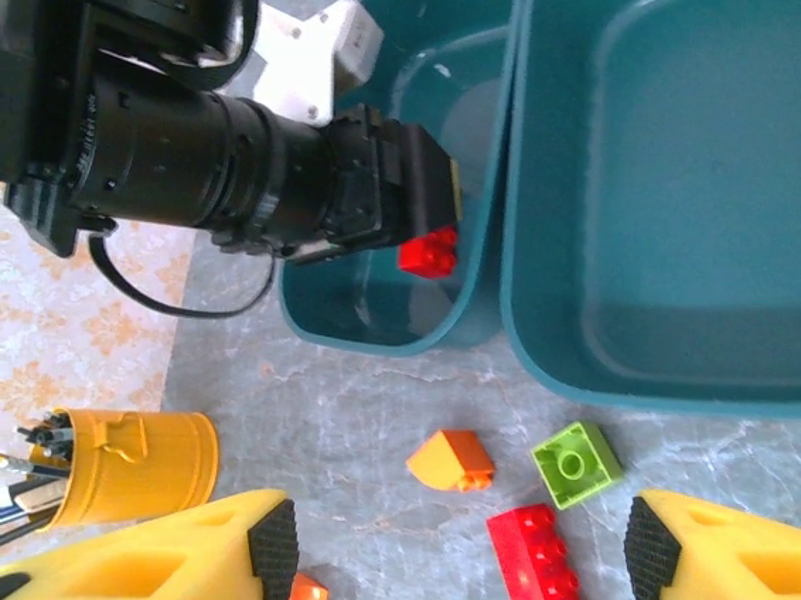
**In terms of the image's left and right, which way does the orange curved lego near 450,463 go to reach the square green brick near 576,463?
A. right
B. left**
A

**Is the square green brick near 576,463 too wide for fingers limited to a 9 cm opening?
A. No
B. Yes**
A

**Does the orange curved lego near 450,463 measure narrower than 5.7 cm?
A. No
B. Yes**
B

